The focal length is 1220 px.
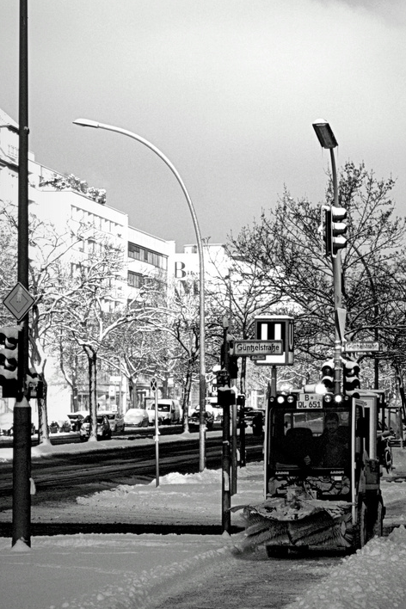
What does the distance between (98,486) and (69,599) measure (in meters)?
21.9

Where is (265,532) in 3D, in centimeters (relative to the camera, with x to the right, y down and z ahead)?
(84, 309, 1648)

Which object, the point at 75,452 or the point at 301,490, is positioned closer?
the point at 301,490

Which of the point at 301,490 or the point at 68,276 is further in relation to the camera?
the point at 68,276

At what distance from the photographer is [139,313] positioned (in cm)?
7359

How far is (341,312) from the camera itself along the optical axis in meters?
23.4

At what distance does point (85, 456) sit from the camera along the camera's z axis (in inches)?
2020

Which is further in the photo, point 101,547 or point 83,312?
point 83,312

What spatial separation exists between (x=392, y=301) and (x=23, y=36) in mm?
25733

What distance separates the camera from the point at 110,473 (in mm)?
39091

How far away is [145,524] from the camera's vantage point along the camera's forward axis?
22.4 meters

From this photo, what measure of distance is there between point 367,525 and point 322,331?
74.5 ft

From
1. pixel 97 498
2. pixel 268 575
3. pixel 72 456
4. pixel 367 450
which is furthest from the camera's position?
pixel 72 456

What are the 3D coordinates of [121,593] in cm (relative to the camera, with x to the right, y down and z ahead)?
(-80, 284, 1201)

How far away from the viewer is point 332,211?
862 inches

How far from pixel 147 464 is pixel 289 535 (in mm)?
29165

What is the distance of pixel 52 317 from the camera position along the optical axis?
65.7 m

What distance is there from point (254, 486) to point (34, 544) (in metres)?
16.1

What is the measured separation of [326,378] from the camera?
25267mm

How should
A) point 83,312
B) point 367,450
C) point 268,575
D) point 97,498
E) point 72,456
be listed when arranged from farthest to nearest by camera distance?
point 83,312 → point 72,456 → point 97,498 → point 367,450 → point 268,575

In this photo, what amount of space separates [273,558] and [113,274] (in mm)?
53206

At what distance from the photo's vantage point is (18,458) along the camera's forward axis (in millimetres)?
15803

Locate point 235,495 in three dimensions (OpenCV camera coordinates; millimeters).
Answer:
(745, 4415, 28081)
